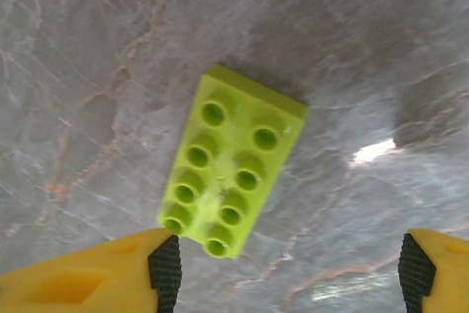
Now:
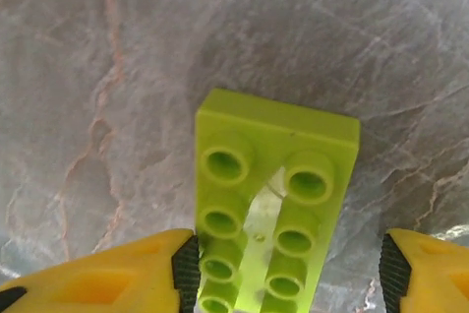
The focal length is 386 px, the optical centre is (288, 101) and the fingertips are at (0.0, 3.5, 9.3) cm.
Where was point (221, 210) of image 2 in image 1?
[200, 147]
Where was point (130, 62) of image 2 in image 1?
[161, 32]
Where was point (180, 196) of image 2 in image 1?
[167, 139]
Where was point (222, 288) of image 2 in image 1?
[183, 212]
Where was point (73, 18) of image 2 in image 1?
out of view
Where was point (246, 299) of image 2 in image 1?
[198, 229]
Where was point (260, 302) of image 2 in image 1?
[207, 232]
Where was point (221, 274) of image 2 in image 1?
[187, 198]
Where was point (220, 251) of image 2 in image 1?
[190, 180]
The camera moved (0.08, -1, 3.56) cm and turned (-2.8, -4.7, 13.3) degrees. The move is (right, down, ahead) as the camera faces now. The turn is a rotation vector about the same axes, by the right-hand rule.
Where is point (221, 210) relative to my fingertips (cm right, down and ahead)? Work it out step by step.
Same point in image 1: (200, 147)
Lens distortion: small
Corrected for the turn = (200, 147) rotated by (2.8, 4.7, -13.3) degrees = (243, 143)
Parallax in y = 143 - 210 = -67 px
Pixels from centre = 143 - 101 = 42 px
Depth = (focal length * move down - pixels from centre * move ahead) / parallax = (386 * (-1) - 42 * 3.56) / (-67) = (-386 - 149.52) / (-67) = -535.52 / (-67) = 8.0 cm
Right of the camera = (x - centre x) * depth / focal length = (221 - 288) * 8.0 / 386 = -1.4 cm
Down from the camera = (y - centre y) * depth / focal length = (210 - 101) * 8.0 / 386 = 2.3 cm
Offset = (right, down, depth) - fingertips = (-1.4, 2.3, 8.0) - (0.0, 3.5, 9.3) = (-1.4, -1.2, -1.3) cm
If I closed now, would that point be between the fingertips? maybe
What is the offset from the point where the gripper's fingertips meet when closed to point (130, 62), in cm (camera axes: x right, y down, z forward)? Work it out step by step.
Same point in image 1: (161, 32)
Lens distortion: small
Corrected for the turn = (161, 32) rotated by (2.8, 4.7, -13.3) degrees = (180, 42)
Parallax in x = 180 - 130 = 50 px
Pixels from centre = 180 - 288 = -108 px
Depth = (focal length * move right - pixels from centre * move ahead) / parallax = (386 * 0.08 - (-108) * 3.56) / 50 = (30.88 - (-384.48)) / 50 = 415.36 / 50 = 8.3 cm
Right of the camera = (x - centre x) * depth / focal length = (130 - 288) * 8.3 / 386 = -3.4 cm
Down from the camera = (y - centre y) * depth / focal length = (62 - 101) * 8.3 / 386 = -0.8 cm
Offset = (right, down, depth) - fingertips = (-3.4, -0.8, 8.3) - (0.0, 3.5, 9.3) = (-3.4, -4.3, -1.0) cm
If I closed now, would that point be between the fingertips? no
